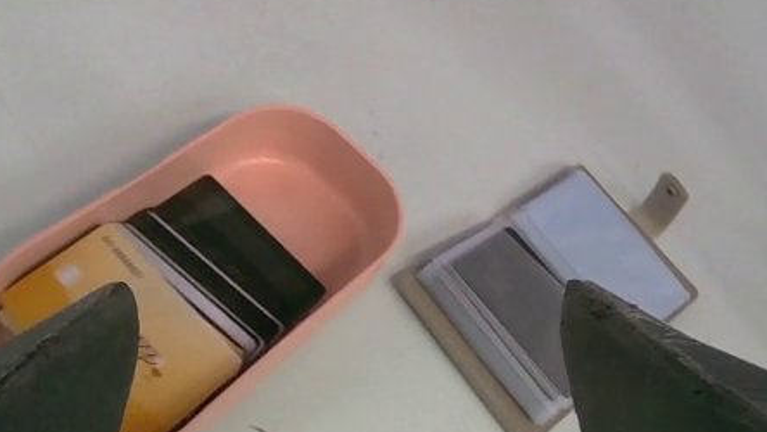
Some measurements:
Would someone who claims the dark cards seen at [242, 246] lies left of the image centre be mistaken? Format: JSON
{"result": "no"}
If y coordinates were measured upward from the bottom edge of the photo, which of the yellow-orange card seen at [170, 360] or the dark cards seen at [242, 246] would have the smaller y? Format: JSON
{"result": "the yellow-orange card"}
